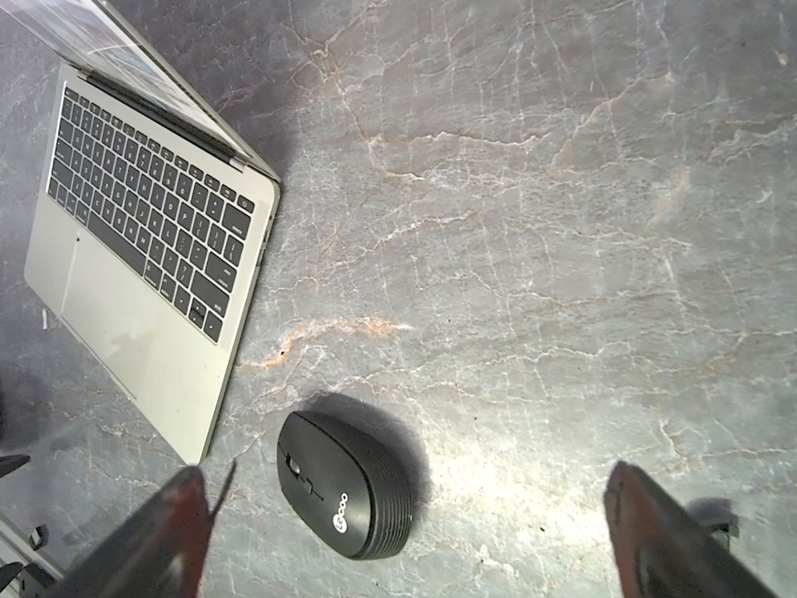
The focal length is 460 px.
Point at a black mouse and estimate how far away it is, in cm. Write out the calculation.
Location: (344, 481)
Edges: (279, 437), (408, 534)
Apparent span = sqrt((408 - 279)^2 + (534 - 437)^2) = 161 px
True span ≈ 9.3 cm
Depth = focal length * true span / apparent span = 460 * 9.3 / 161 = 26.6 cm
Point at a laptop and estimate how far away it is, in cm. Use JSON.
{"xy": [156, 208], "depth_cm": 37.0}
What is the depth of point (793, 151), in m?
0.179
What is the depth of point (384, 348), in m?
0.271
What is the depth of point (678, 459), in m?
0.198
